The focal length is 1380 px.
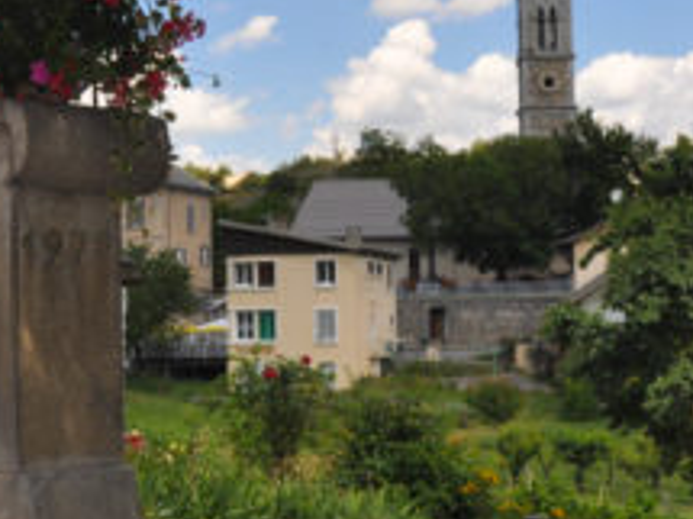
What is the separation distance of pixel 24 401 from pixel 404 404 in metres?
11.5

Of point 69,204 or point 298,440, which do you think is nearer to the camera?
point 69,204

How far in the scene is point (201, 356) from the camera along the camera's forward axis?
61017 millimetres

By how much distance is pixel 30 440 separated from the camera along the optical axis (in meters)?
3.99

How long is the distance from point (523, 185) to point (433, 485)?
66200 mm

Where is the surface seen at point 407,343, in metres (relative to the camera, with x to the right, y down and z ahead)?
(3.15, 4.34, 71.59)

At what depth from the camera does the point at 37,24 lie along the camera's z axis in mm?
4074

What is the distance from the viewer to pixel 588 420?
5327cm

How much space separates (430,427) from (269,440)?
178 cm

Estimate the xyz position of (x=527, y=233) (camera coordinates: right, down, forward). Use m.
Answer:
(10.33, -1.48, 79.34)

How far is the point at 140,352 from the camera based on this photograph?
59.9m

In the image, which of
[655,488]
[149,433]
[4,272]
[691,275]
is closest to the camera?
[4,272]

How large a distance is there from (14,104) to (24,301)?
574 millimetres

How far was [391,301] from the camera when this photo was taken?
66720 mm

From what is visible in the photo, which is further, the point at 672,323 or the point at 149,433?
the point at 672,323

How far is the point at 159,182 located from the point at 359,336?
55.9 metres

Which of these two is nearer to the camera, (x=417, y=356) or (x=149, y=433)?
(x=149, y=433)

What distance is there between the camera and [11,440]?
3.98m

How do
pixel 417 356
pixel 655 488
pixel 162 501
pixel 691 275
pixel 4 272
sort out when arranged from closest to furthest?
pixel 4 272, pixel 162 501, pixel 691 275, pixel 655 488, pixel 417 356

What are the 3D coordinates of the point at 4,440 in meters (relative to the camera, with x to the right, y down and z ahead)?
(-0.99, 0.52, 3.99)

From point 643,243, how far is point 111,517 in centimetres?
1927

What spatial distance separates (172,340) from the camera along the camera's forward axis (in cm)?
6039

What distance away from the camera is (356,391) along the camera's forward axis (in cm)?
1562
